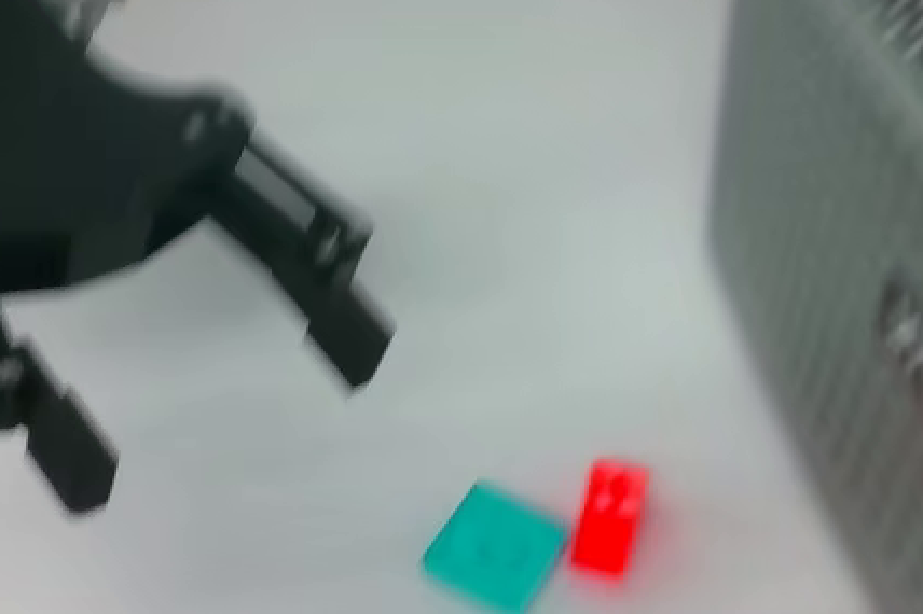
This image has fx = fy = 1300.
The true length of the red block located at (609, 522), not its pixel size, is 1.2 in.
